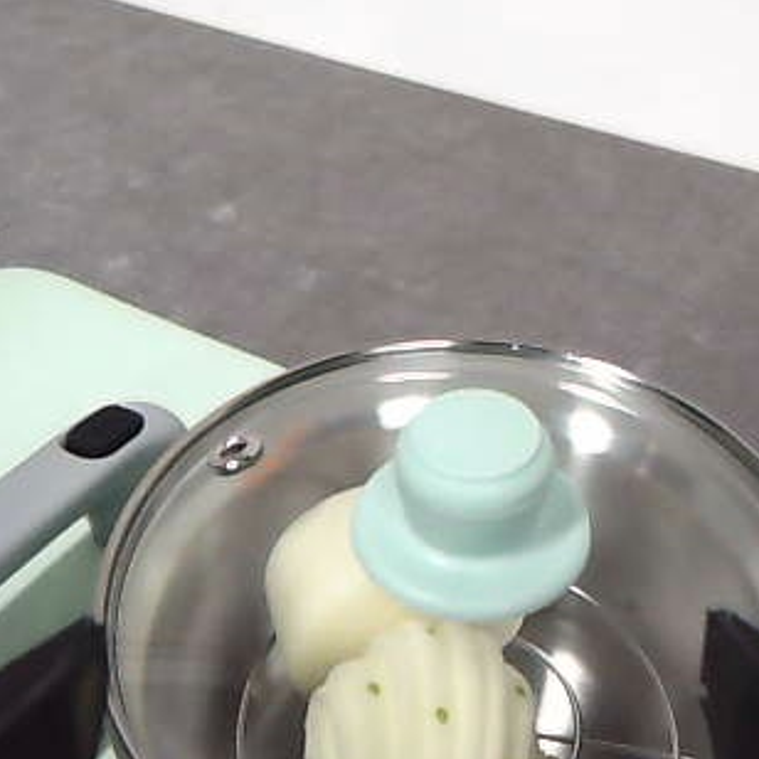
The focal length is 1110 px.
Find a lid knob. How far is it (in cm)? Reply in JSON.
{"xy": [469, 526], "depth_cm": 20.7}
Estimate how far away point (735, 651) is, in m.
0.111
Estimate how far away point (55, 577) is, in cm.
29.4
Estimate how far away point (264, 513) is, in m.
0.282
